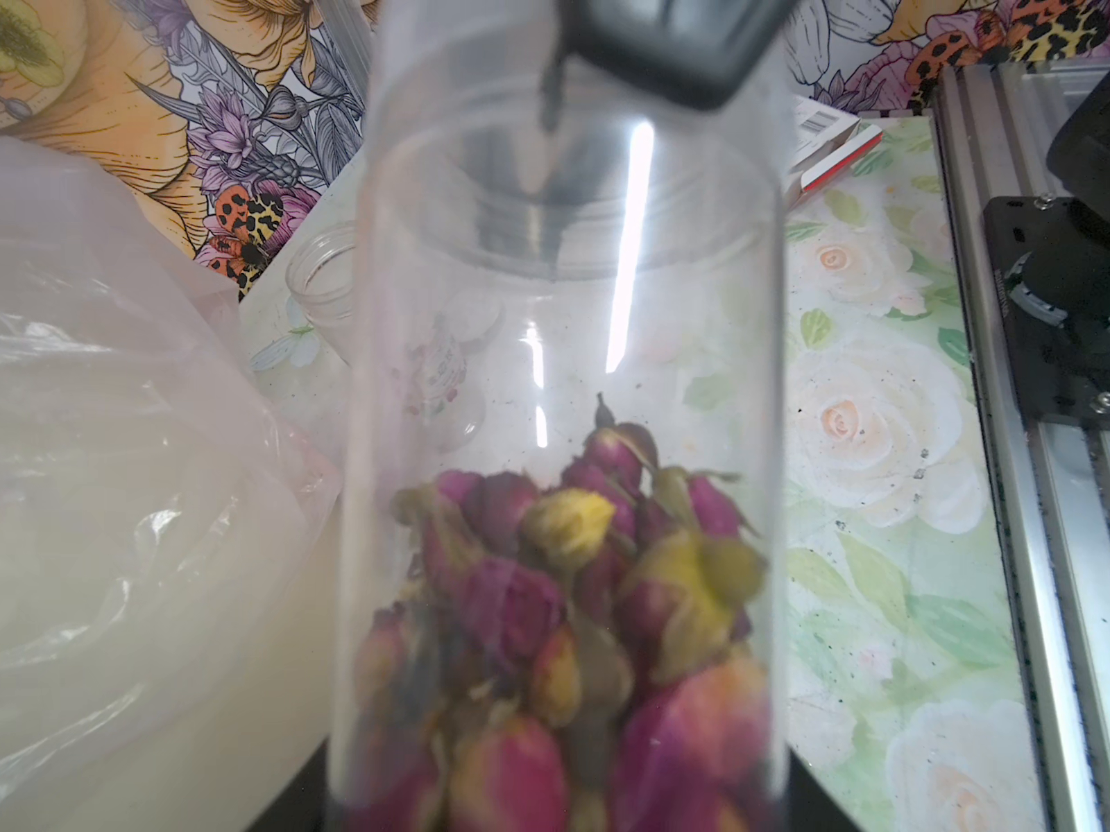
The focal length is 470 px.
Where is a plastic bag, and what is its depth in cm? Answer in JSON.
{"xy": [120, 498], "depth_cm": 11.6}
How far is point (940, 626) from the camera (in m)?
0.256
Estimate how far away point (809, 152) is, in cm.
41.7
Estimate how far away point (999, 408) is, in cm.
31.3
